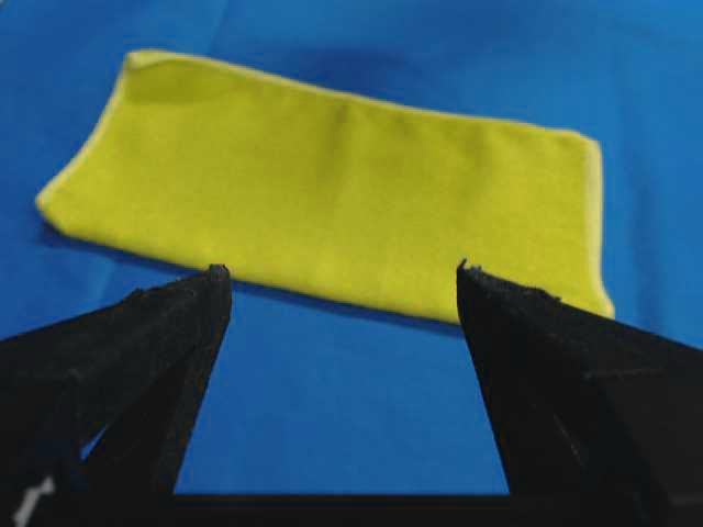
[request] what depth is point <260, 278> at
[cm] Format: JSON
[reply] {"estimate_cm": 34.4}
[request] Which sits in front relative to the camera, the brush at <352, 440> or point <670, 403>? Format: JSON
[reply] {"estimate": null}
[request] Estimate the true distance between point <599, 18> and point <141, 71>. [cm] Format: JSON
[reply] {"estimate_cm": 29.7}
